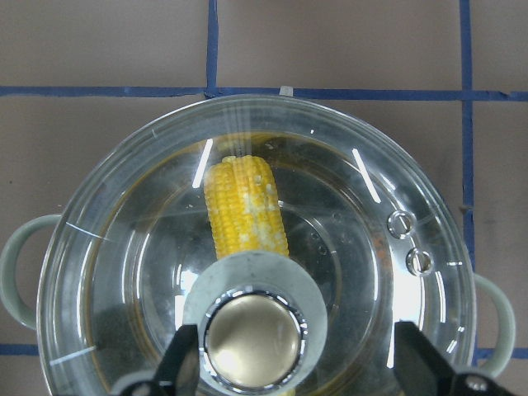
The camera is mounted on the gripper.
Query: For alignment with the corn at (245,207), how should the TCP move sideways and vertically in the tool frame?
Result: left by 1.0 inches, then up by 1.7 inches
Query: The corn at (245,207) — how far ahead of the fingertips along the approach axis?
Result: 3.9 inches
